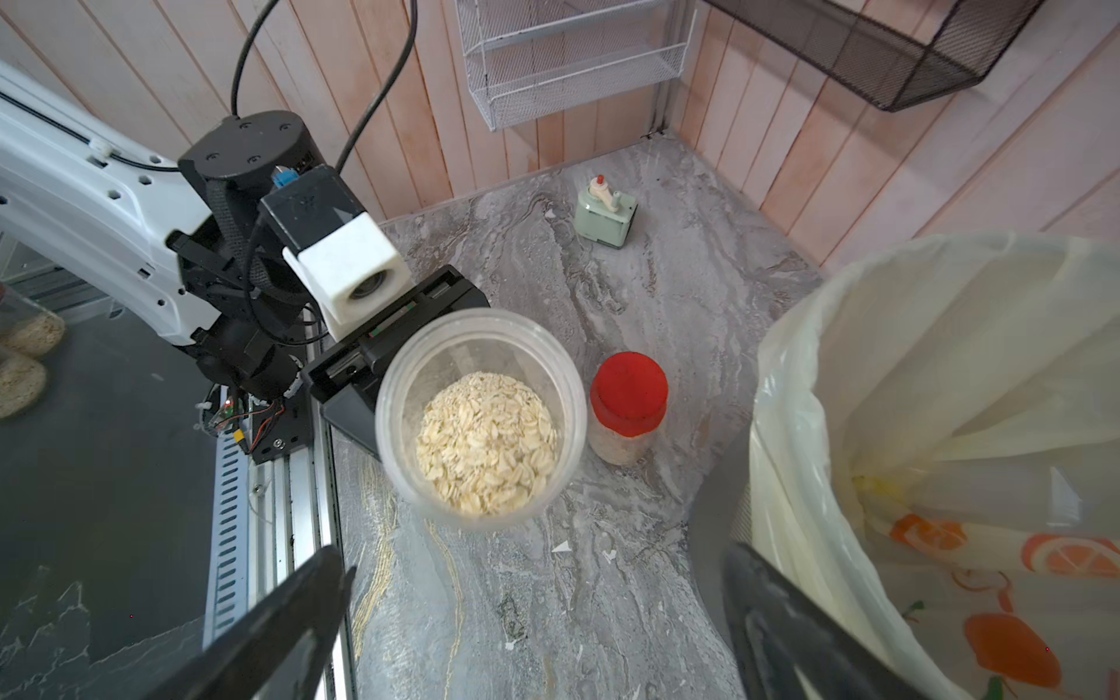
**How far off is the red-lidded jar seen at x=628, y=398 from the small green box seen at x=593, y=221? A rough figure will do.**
13 inches or so.

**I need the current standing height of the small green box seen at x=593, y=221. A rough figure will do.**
I'd say 3 inches.

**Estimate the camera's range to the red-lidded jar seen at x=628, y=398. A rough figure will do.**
Approximately 14 inches.

